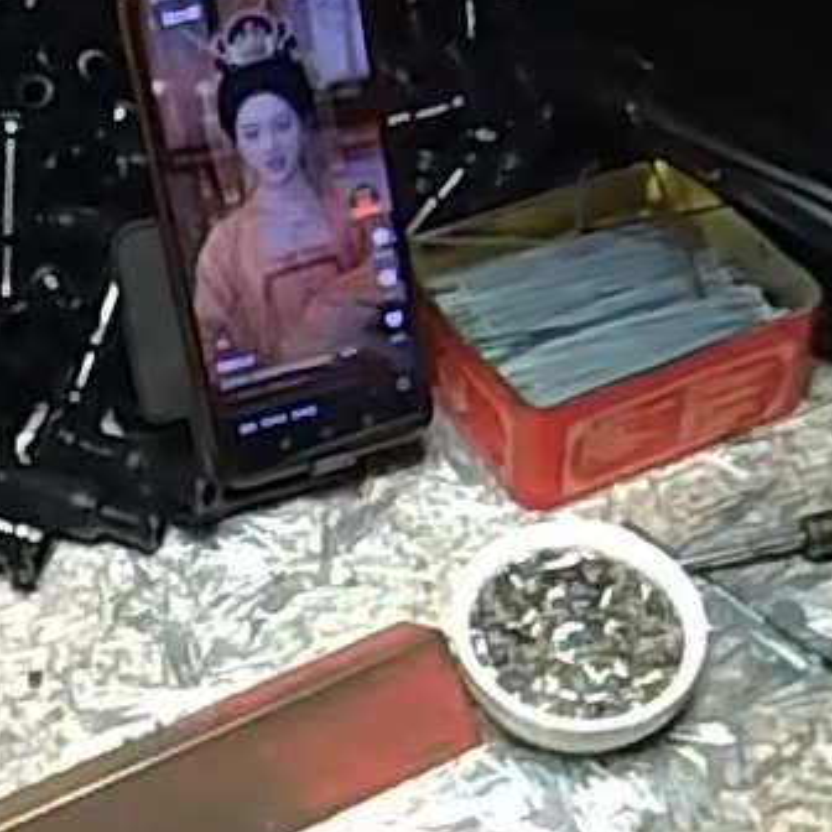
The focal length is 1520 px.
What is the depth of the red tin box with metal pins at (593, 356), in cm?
54.3
